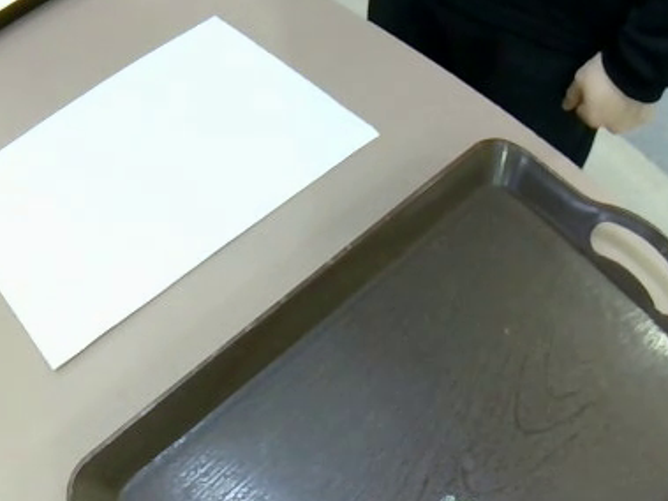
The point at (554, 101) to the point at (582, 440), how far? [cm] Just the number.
47.4

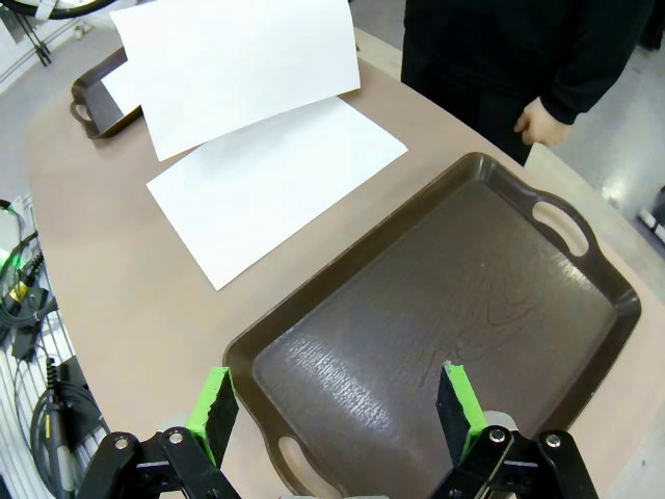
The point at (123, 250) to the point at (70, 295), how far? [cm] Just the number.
11.6

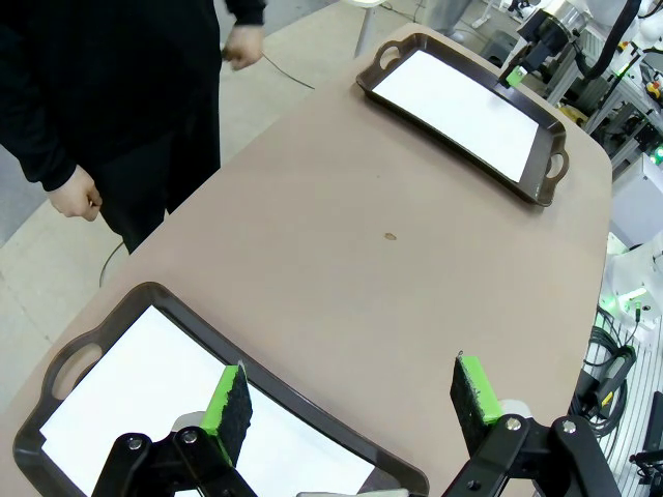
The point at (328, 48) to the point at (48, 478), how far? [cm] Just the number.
246.6

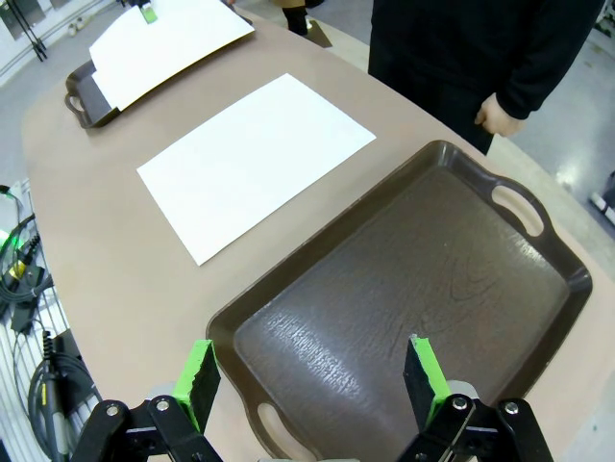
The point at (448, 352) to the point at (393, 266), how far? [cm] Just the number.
11.3

